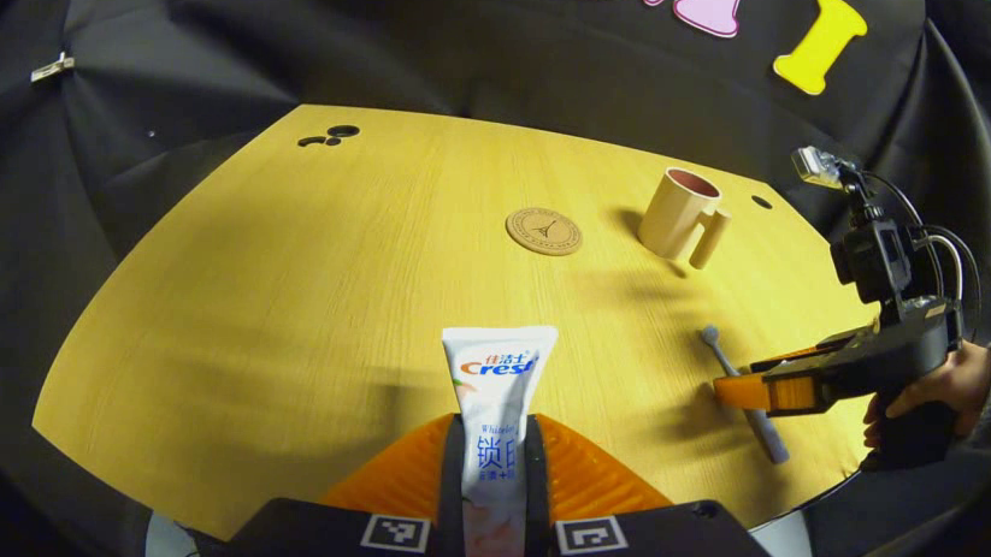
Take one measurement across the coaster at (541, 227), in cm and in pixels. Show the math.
Physical size ≈ 9.2 cm
Opposite edges: (506, 218), (581, 243)
Apparent size = √((581 − 506)² + (243 − 218)²) = 79 px
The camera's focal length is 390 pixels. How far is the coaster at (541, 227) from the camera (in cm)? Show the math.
Distance from the camera = focal length × physical size / apparent size = 390 × 9.2 / 79 = 45.4 cm
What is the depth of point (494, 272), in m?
0.374
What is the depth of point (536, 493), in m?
0.087
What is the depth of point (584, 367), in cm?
29.7
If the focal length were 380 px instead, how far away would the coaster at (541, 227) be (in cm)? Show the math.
Distance from the camera = focal length × physical size / apparent size = 380 × 9.2 / 79 = 44.3 cm
